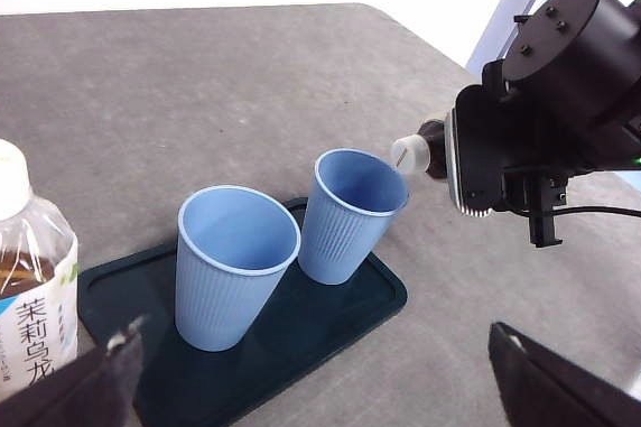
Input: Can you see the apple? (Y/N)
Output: N
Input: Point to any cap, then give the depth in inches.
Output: (409, 152), 16.4 in
